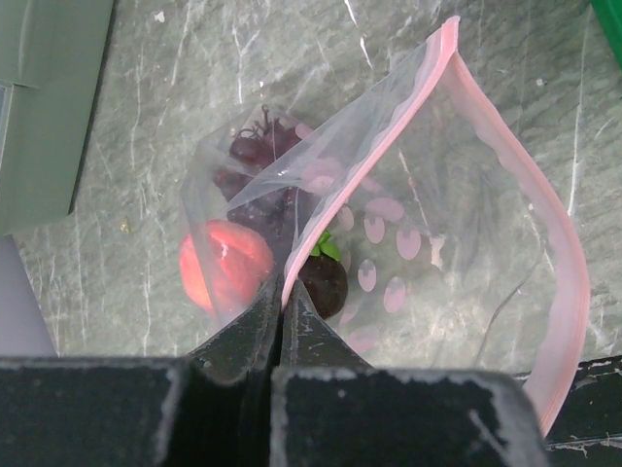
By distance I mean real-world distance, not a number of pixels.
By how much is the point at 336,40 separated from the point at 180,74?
167 millimetres

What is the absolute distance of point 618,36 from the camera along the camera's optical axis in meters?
0.261

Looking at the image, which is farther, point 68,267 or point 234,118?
point 68,267

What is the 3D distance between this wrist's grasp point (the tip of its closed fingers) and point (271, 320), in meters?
0.048

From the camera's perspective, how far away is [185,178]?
1.448 feet

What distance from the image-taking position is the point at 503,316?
0.356 meters

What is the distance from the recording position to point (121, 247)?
48.5 centimetres

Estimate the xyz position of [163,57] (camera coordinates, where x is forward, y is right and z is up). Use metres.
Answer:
(0.432, -0.153, 0.182)

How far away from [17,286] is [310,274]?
0.445 m

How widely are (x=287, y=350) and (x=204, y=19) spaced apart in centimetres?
41.4

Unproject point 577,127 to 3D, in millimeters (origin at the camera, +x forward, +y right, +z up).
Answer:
(320, 204, 80)

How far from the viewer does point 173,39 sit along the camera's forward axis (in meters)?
0.425

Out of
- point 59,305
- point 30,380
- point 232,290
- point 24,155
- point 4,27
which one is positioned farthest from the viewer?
point 59,305

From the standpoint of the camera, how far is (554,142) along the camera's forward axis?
0.327m

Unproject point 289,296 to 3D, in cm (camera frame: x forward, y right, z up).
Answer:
(12.1, -0.6, -1.8)

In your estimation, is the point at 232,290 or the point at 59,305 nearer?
the point at 232,290

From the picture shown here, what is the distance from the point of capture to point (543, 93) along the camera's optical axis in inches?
12.79

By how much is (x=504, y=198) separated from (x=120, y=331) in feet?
1.467

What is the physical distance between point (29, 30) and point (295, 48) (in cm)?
22.7

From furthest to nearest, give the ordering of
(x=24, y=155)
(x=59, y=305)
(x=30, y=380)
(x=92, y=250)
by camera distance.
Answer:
(x=59, y=305)
(x=92, y=250)
(x=24, y=155)
(x=30, y=380)

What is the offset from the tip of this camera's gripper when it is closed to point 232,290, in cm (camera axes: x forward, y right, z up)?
(15.9, -4.9, -2.3)

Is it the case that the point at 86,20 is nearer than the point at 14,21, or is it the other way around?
the point at 14,21

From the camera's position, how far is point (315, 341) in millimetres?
88

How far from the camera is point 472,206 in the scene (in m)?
0.352

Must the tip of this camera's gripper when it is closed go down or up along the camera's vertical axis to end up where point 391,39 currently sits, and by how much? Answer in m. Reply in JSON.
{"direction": "up", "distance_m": 0.183}

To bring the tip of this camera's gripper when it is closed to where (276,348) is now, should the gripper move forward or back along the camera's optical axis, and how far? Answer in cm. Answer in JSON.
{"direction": "back", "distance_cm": 5.7}

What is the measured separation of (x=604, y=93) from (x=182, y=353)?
1.535 feet
